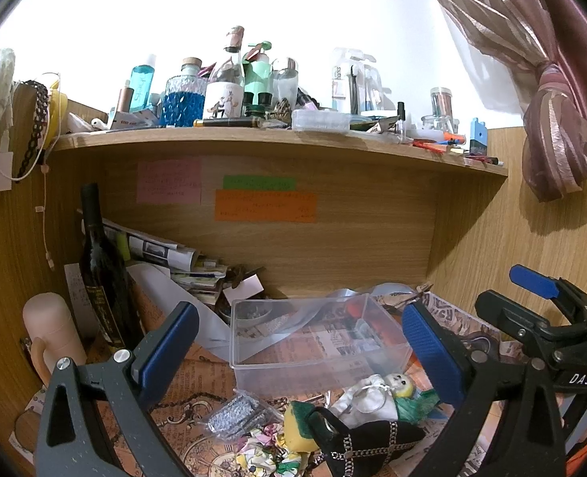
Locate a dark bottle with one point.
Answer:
(101, 272)

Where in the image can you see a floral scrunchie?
(273,455)

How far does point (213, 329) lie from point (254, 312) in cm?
8.2

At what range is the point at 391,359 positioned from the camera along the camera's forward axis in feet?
0.997

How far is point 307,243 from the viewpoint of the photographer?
521mm

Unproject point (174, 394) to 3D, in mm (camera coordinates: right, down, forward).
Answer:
(-168, 219, 263)

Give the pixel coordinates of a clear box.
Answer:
[321,343]

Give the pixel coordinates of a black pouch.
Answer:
(373, 447)

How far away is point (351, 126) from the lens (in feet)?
0.952

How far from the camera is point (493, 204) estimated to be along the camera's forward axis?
361 millimetres

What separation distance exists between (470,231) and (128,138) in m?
0.624

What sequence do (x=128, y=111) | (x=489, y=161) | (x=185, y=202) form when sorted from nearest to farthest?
(x=128, y=111)
(x=489, y=161)
(x=185, y=202)

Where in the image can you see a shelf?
(261,142)

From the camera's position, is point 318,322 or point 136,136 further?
point 318,322

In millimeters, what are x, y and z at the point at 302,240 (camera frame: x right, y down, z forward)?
(18, 4, 518)

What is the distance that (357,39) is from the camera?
433mm

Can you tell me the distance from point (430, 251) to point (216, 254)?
0.527 metres

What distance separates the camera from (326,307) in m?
0.445

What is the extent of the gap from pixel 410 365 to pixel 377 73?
575 mm

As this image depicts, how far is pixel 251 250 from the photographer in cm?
50.7

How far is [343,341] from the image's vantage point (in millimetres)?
421

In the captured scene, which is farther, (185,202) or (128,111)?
(185,202)
